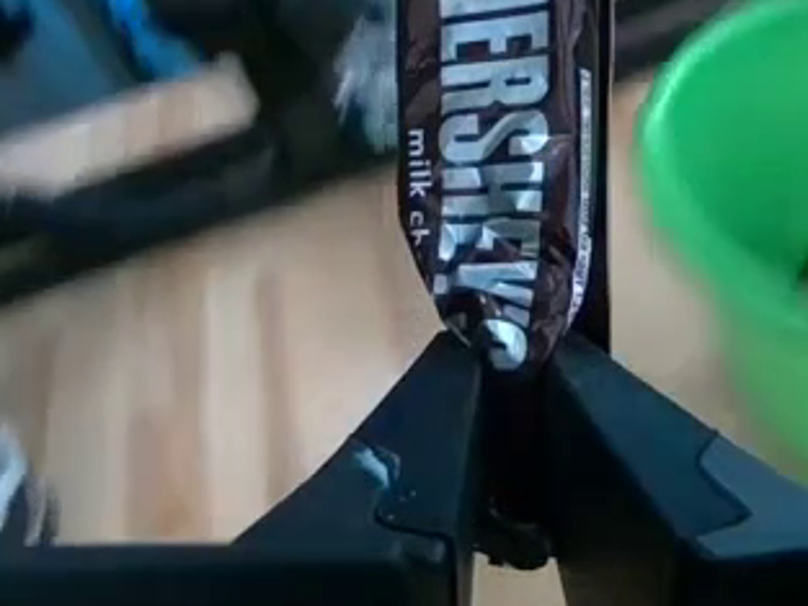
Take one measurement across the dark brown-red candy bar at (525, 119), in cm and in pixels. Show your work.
True size ≈ 2.4 cm
Edge pixels: (398, 119), (602, 119)
Size in pixels = 602 − 398 = 204 px
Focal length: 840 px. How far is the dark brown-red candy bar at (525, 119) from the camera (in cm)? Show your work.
Distance from the camera = focal length × true size / size in pixels = 840 × 2.4 / 204 = 9.9 cm
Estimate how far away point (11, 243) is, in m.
0.507
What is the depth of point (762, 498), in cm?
6.4
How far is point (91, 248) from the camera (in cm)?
49.0
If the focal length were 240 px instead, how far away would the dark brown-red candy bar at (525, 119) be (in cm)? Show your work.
Distance from the camera = focal length × true size / size in pixels = 240 × 2.4 / 204 = 2.8 cm
